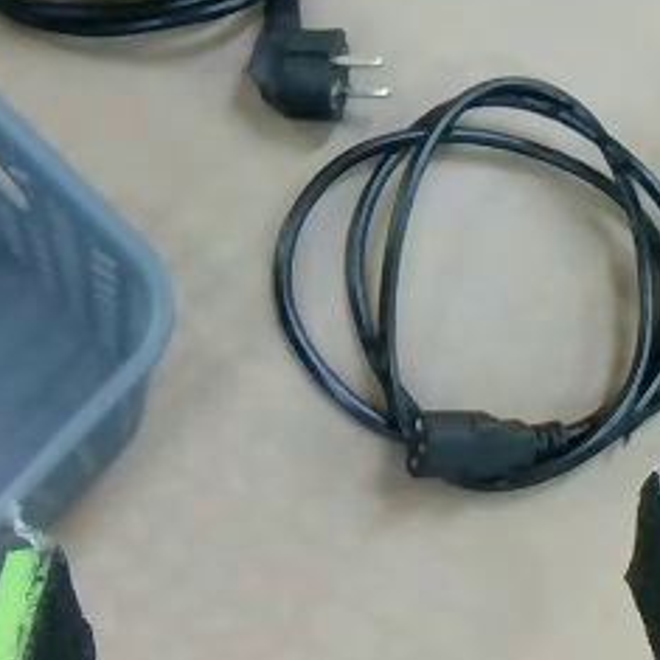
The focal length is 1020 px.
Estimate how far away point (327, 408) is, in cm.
37.7
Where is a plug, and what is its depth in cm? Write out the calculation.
Position in the image: (301, 66)
Edges: (276, 107), (340, 32)
Apparent size = sqrt((340 - 276)^2 + (107 - 32)^2) = 99 px
Real size ≈ 4.0 cm
Depth = focal length * real size / apparent size = 1020 * 4.0 / 99 = 41.2 cm
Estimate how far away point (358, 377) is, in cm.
38.3
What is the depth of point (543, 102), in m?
0.405
